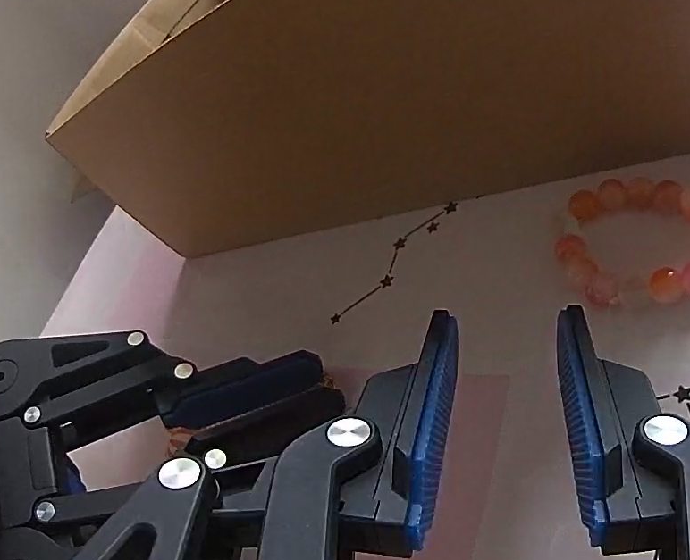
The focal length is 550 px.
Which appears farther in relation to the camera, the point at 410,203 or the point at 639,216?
the point at 410,203

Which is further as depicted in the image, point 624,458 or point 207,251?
point 207,251

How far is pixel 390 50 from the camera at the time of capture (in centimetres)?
14.9

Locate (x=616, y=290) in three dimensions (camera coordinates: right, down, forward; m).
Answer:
(0.077, 0.004, 0.146)

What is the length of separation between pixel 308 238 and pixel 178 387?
0.101 meters

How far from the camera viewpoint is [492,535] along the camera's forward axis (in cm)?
13.7

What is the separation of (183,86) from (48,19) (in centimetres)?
143.2

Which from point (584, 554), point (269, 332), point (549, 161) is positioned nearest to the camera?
point (584, 554)

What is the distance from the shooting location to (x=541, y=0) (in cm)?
12.0

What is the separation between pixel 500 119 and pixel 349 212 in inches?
3.35

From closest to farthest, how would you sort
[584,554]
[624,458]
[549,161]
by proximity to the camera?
[624,458]
[584,554]
[549,161]

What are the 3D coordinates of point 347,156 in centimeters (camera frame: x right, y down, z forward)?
(0.0, -4.4, 19.8)

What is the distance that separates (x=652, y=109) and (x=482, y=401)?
101 mm

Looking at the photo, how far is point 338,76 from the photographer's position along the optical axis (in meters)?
0.164

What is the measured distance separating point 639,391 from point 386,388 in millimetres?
44

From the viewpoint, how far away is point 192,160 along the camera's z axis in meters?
0.230

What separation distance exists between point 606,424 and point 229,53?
0.156 meters

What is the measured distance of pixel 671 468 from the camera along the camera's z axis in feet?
0.213

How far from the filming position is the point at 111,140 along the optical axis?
239mm

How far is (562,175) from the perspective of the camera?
17.4 cm

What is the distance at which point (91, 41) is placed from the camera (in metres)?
1.320

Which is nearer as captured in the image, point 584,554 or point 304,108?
point 584,554

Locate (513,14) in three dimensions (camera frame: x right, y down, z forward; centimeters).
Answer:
(4.1, -6.8, 12.6)
